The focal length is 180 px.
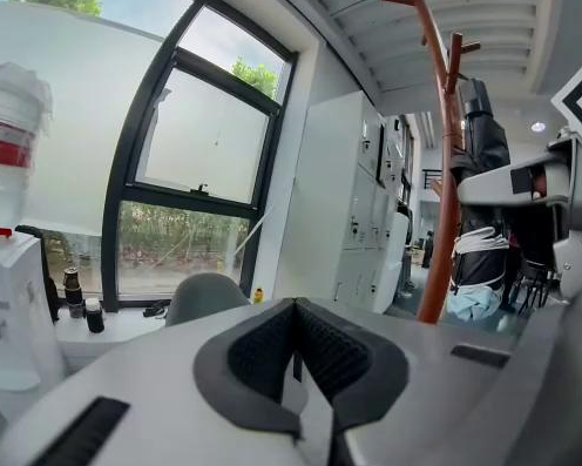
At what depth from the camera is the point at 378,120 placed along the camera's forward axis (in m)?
0.948

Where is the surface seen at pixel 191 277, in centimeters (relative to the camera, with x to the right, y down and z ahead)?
(-37.1, 17.4, 61.7)

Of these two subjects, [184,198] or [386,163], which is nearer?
[184,198]

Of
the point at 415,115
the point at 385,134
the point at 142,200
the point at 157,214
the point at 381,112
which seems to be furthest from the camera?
the point at 415,115

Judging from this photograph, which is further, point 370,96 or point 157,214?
point 370,96

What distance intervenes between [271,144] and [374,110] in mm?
754

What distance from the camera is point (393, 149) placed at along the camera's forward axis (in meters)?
1.206

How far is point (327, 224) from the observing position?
2.923 feet

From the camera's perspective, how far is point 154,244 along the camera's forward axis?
0.882 metres

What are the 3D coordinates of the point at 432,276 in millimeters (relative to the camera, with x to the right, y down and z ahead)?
(193, 64, 206)

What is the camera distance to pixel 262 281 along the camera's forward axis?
123.0cm

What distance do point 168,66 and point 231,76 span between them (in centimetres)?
40.2

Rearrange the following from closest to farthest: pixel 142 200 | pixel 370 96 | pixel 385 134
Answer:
pixel 142 200
pixel 385 134
pixel 370 96

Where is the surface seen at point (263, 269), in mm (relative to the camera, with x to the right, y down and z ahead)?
(-192, 256, 1228)

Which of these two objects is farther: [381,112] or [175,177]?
[381,112]

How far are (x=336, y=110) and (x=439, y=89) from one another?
2.764 feet

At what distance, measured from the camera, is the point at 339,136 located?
0.857 meters

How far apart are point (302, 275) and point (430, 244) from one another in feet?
18.471

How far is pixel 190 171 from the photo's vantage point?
92.9 cm

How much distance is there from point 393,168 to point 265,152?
3.365 ft

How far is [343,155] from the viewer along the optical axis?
0.841 metres

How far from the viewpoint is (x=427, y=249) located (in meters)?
4.716

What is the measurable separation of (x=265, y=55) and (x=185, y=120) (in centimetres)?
92.2
